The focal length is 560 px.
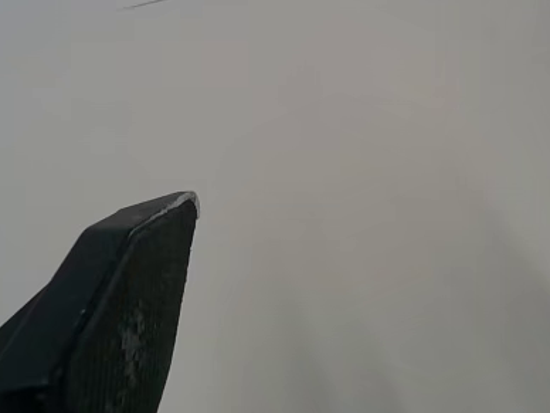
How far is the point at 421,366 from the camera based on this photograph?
0.158 m

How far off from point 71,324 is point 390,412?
111 millimetres

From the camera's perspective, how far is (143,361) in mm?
79

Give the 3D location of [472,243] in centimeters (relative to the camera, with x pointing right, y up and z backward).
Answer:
(6.4, -1.2, -17.8)

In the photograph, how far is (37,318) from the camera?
2.58 inches

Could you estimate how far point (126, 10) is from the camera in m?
0.296

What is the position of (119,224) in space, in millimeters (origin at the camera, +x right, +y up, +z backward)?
(-21, -2, -80)

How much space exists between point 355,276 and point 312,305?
0.054 ft

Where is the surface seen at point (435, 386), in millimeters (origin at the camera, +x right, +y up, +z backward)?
(44, -49, -154)

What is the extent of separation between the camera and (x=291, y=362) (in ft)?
0.535

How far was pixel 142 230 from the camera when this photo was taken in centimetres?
7.9

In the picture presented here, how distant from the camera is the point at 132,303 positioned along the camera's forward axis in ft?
0.245

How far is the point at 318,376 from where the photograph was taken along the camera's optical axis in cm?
16.0

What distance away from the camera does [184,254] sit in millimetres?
97
